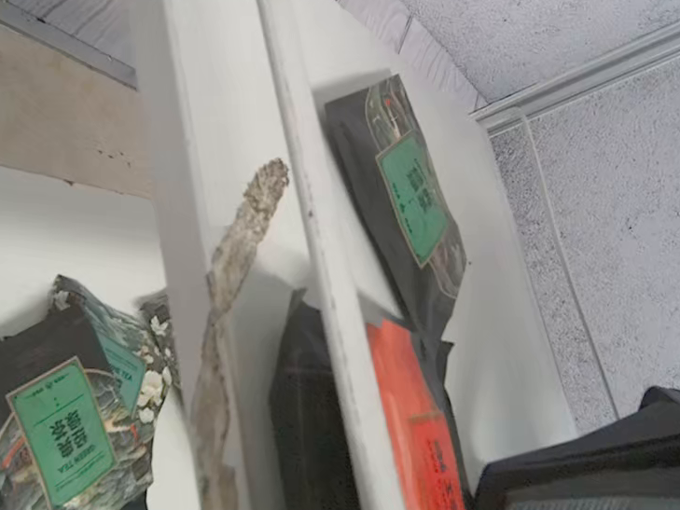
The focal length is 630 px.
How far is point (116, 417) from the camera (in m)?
0.287
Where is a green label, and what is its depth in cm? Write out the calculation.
Pixel: (53, 404)
Opposite edges: (42, 376), (87, 486)
Size in the image = √((87 - 42)² + (486 - 376)²) = 119 px
True size ≈ 4.9 cm
Depth = focal length × true size / size in the image = 630 × 4.9 / 119 = 25.9 cm
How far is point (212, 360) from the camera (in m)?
0.118
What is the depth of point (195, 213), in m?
0.125
